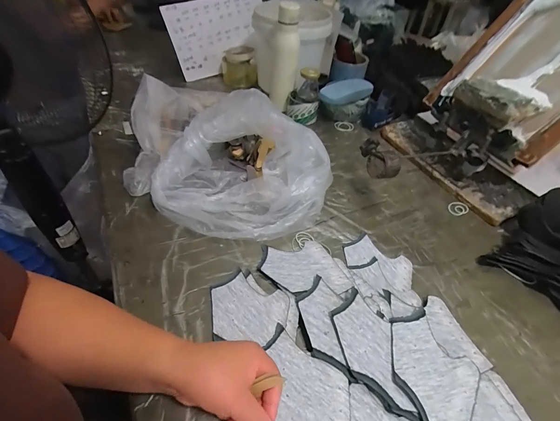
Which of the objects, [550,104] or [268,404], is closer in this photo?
[268,404]

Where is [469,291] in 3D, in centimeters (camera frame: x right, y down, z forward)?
(29.2, 12.5, 45.2)

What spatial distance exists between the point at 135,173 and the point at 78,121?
649mm

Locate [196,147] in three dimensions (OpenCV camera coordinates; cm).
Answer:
(-15.2, -11.3, 53.2)

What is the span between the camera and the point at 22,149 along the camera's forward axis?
511 mm

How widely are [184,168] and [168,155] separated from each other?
38mm

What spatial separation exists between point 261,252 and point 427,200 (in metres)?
0.360

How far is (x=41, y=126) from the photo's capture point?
104.0 centimetres

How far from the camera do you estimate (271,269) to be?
45.0cm

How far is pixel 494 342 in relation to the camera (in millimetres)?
400

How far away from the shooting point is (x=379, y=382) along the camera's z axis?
13.28 inches

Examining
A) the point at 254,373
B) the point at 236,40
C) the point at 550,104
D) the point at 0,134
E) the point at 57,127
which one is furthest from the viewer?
the point at 57,127

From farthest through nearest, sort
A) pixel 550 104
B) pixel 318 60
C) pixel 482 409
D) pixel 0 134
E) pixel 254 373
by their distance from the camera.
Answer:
pixel 318 60 > pixel 550 104 > pixel 0 134 > pixel 482 409 > pixel 254 373

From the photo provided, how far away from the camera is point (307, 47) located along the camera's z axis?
0.713m

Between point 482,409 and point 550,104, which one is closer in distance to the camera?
point 482,409

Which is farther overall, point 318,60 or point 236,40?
point 236,40

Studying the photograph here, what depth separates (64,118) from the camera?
3.269 feet

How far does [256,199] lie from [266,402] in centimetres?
31.5

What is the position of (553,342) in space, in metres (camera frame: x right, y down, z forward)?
(0.374, 0.181, 0.401)

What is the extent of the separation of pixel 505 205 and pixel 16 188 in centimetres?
93.2

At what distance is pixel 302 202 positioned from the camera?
0.506 metres

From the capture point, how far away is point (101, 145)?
2.048 ft

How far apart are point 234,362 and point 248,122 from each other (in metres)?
0.413
